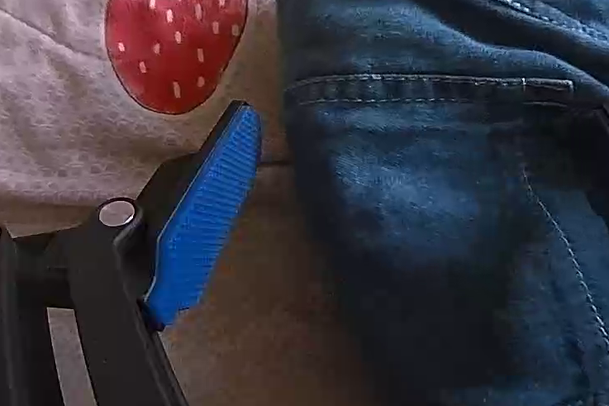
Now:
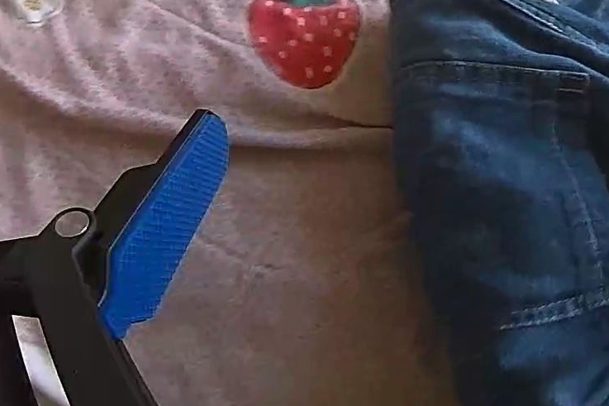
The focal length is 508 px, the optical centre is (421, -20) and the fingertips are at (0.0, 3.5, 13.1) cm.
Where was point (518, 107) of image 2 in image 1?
[469, 136]
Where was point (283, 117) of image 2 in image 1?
[143, 159]
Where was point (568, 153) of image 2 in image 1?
[551, 205]
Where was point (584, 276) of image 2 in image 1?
[592, 374]
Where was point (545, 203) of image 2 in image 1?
[524, 279]
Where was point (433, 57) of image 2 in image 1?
[332, 69]
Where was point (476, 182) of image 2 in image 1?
[416, 266]
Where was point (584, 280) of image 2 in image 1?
[593, 379]
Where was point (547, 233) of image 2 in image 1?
[531, 324]
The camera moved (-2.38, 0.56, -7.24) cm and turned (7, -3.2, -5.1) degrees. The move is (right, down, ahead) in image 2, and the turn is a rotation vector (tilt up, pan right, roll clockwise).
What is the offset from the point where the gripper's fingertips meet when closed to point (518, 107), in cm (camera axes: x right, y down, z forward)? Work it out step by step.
Same point in image 1: (469, 136)
Lens distortion: small
With the camera's turn undone = (469, 136) rotated by (-7, 3.2, 5.1) degrees = (483, 213)
Disparity in y = 213 - 107 = 106 px
Pixels from centre = 213 - (-20) = 233 px
Depth = (focal length * move down - pixels from centre * move ahead) / disparity = (508 * 0.56 - 233 * (-7.24)) / 106 = (284.48 - (-1686.92)) / 106 = 1971.4 / 106 = 18.6 cm
Right of the camera ~ 3.7 cm
Down from the camera ~ 4.8 cm
Offset = (right, down, depth) - fingertips = (3.7, 4.8, 18.6) - (0.0, 3.5, 13.1) = (3.7, 1.3, 5.5) cm
If I closed now, would that point be between the fingertips? no
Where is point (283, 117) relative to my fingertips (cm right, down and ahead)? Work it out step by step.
Same point in image 1: (143, 159)
Lens distortion: too large to triangulate
Depth by eye ~ 19.9 cm
Right of the camera ~ -5.7 cm
Down from the camera ~ 5.7 cm
Offset = (right, down, depth) - fingertips = (-5.7, 5.7, 19.9) - (0.0, 3.5, 13.1) = (-5.7, 2.2, 6.8) cm
If I closed now, would that point be between the fingertips? no
